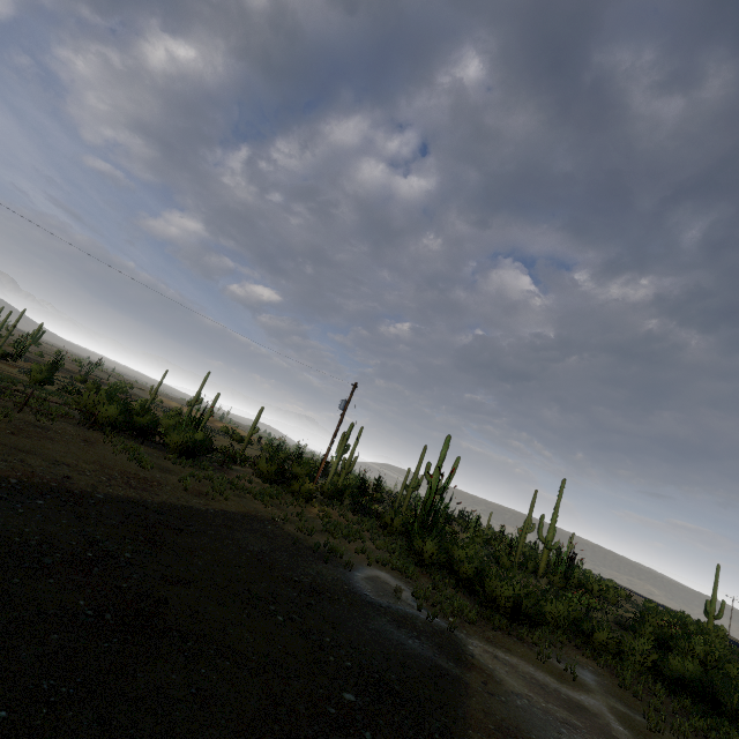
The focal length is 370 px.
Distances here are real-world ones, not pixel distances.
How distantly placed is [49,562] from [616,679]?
17.4 meters

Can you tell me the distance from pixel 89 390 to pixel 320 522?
4821 centimetres

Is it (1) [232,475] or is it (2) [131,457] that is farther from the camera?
(1) [232,475]

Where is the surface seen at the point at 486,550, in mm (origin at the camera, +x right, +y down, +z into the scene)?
(13560, 20907, 42750)

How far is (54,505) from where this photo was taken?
763 cm

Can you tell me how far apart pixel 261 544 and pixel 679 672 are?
55.2ft

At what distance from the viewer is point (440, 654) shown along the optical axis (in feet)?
28.3

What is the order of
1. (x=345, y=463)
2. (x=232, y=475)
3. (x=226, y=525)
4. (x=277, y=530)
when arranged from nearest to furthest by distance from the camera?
(x=226, y=525) < (x=277, y=530) < (x=232, y=475) < (x=345, y=463)

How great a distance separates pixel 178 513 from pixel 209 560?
3.16 meters

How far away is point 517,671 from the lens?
9.79 m

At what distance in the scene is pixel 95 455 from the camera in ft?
43.4

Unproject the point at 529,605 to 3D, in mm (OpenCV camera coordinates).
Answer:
(5779, 8532, 13352)

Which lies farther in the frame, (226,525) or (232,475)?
(232,475)

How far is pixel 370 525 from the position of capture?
22.8 metres

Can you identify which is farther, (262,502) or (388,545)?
(388,545)

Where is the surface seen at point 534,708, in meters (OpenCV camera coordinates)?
(3.53, 7.27, 7.93)

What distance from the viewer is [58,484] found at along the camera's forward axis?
8758mm

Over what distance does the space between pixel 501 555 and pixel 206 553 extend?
32153mm

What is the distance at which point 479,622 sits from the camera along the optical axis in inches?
509

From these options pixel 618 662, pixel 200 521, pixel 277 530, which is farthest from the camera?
pixel 618 662

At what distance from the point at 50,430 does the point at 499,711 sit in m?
16.6

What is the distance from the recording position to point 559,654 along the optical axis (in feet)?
40.0

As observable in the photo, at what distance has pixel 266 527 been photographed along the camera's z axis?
13.6m
